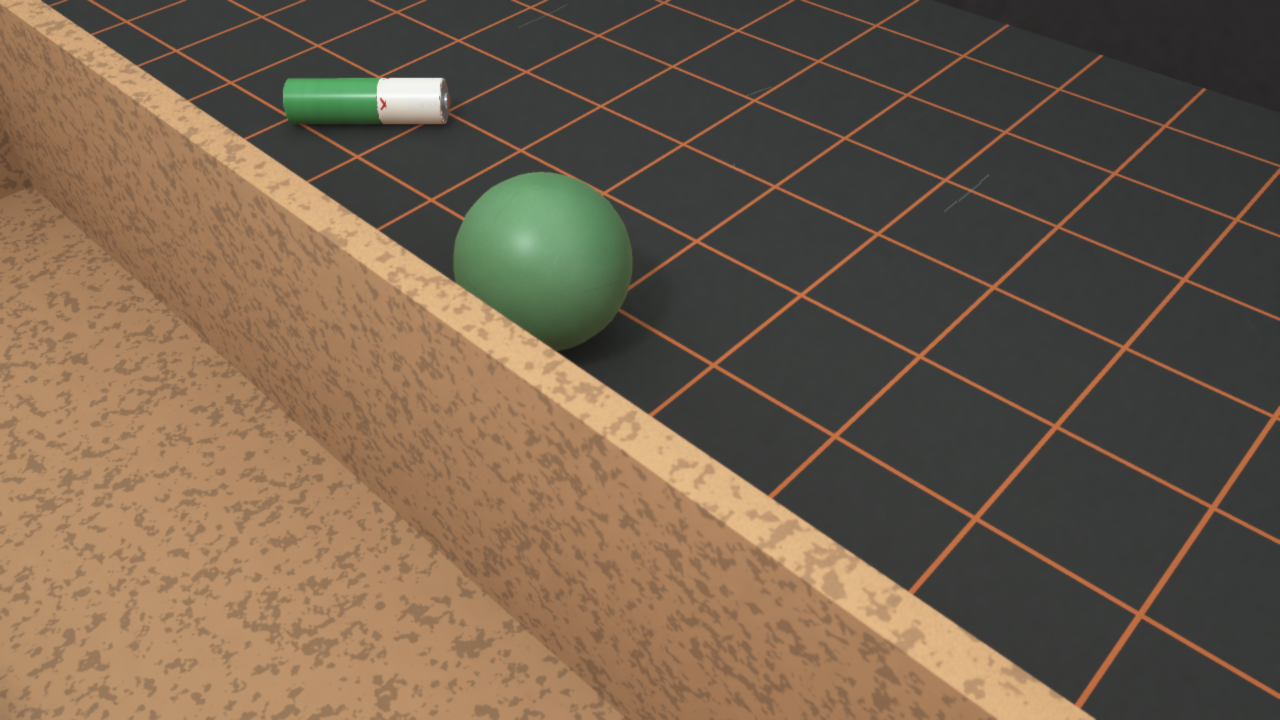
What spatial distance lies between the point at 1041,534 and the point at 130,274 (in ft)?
0.776

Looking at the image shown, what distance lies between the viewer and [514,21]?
406 millimetres

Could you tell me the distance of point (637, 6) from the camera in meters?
0.414

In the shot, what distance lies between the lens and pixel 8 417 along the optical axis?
0.253m

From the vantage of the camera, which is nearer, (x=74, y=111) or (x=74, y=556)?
(x=74, y=556)

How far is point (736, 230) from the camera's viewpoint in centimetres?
30.7

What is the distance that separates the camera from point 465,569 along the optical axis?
21.6cm

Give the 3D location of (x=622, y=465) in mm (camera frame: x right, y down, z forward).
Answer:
(-2, 14, 147)

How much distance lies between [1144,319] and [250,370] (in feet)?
0.721

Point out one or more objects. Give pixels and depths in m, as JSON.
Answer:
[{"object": "ball", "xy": [546, 257], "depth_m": 0.241}]

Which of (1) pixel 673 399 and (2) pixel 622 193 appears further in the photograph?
(2) pixel 622 193

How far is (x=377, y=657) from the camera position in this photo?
20.5cm

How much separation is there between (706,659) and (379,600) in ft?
0.270

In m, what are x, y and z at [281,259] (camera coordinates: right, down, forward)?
(-0.066, -0.019, 0.202)

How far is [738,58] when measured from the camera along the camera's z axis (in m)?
0.382

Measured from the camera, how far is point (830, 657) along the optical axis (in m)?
0.134

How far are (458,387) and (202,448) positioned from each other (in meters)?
0.101

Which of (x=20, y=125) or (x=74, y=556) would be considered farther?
(x=20, y=125)
